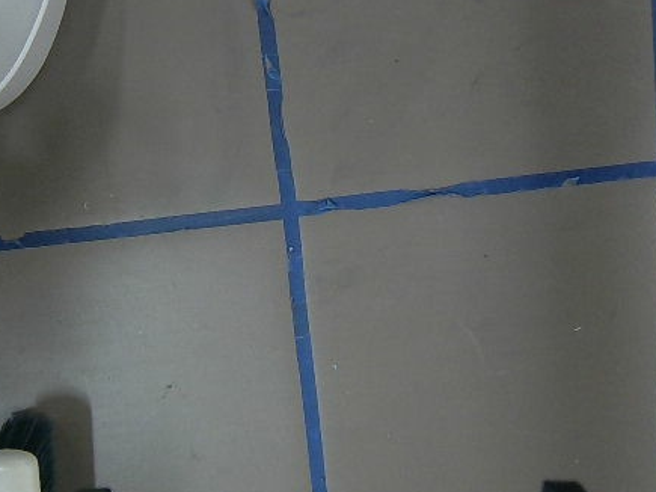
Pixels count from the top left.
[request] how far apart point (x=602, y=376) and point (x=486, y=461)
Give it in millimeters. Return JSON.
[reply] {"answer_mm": 95}
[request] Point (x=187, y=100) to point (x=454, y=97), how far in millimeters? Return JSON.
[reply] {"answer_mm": 168}
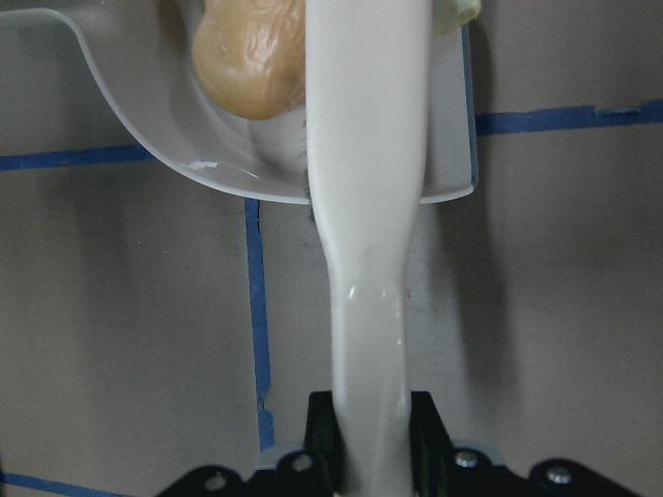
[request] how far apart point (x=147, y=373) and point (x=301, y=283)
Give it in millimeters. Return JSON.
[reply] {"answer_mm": 127}
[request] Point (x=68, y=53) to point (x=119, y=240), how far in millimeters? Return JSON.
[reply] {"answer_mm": 122}
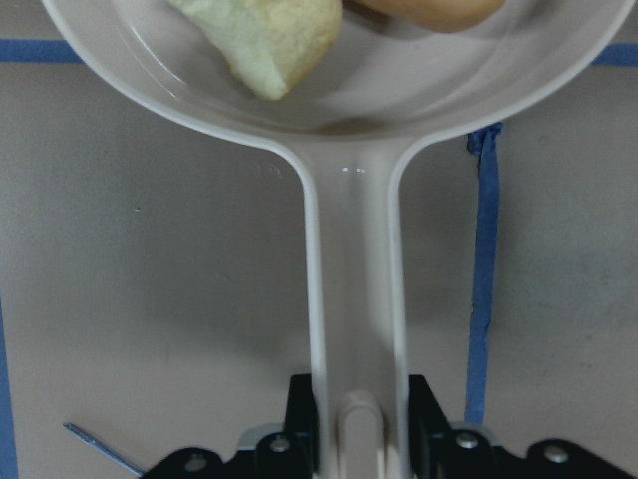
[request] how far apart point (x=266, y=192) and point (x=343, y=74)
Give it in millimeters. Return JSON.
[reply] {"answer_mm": 63}
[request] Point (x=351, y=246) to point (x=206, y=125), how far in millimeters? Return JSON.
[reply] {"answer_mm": 69}
